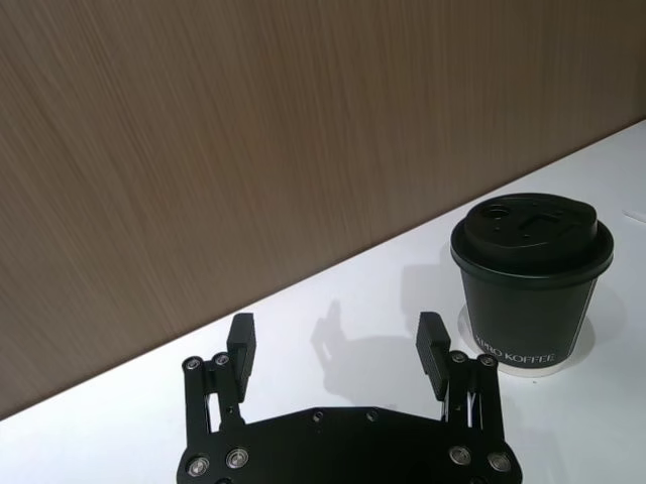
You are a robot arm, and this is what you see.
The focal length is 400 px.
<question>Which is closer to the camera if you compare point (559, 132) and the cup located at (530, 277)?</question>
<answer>The cup located at (530, 277)</answer>
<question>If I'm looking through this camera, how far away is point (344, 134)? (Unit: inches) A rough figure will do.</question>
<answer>15 inches</answer>
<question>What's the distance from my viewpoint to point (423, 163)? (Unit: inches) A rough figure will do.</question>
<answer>18 inches</answer>
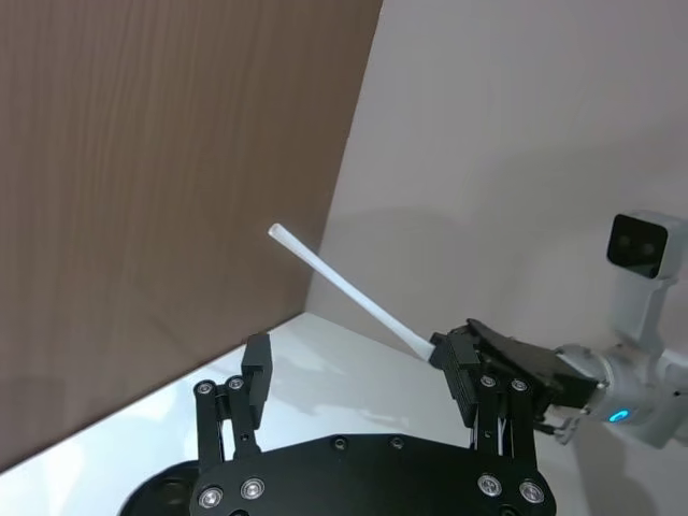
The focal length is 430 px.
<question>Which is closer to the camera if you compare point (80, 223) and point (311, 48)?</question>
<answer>Point (80, 223)</answer>
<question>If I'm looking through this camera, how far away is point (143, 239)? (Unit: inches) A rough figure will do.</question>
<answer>16 inches</answer>
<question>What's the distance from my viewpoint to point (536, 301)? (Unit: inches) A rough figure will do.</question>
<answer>28 inches</answer>
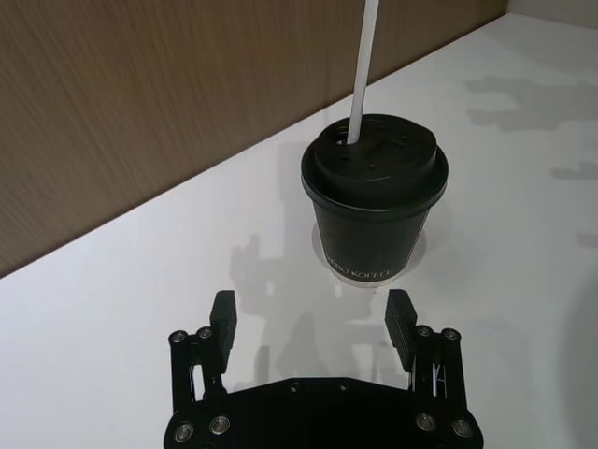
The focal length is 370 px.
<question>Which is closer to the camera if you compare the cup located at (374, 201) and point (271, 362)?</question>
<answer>The cup located at (374, 201)</answer>
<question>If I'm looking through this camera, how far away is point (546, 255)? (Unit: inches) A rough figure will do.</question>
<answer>11 inches</answer>
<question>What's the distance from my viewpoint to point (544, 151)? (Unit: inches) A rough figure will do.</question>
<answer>15 inches</answer>
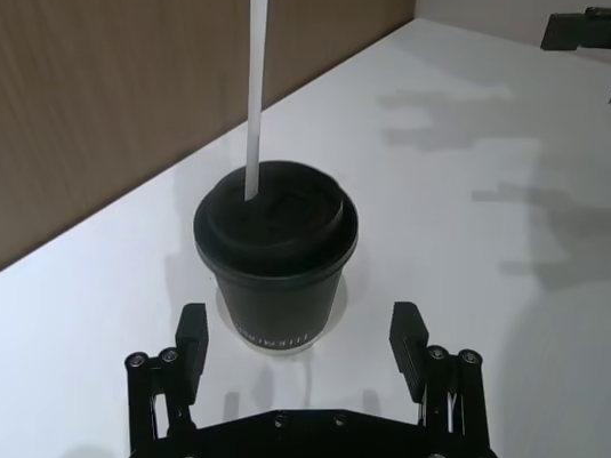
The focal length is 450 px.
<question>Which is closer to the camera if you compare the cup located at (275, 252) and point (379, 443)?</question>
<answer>Point (379, 443)</answer>
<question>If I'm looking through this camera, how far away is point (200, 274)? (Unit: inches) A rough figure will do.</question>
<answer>14 inches</answer>
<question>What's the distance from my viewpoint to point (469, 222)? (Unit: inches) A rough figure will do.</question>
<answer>15 inches</answer>
